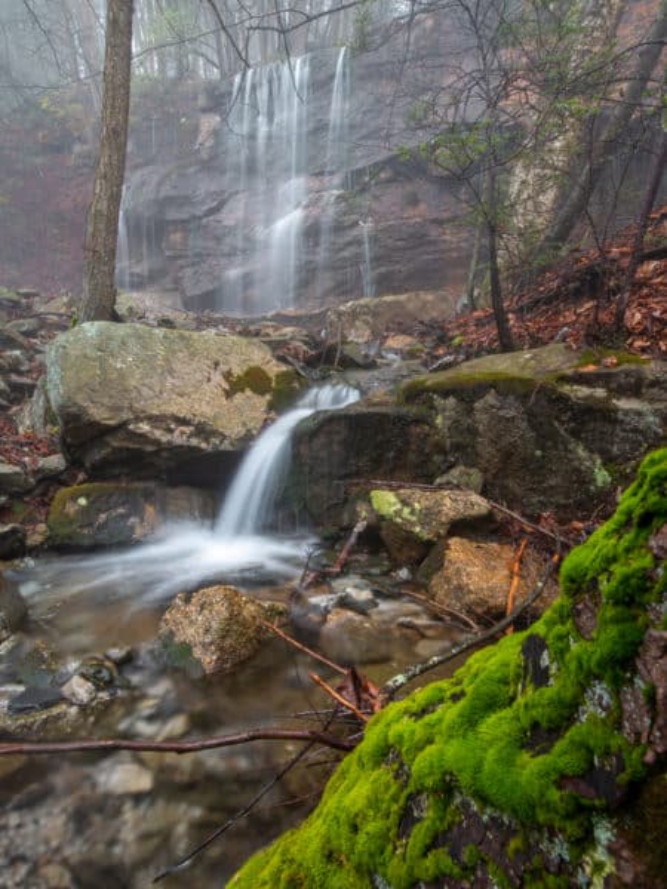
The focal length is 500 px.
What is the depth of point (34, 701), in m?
2.92
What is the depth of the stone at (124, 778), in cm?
239.3
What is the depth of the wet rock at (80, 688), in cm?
295.7
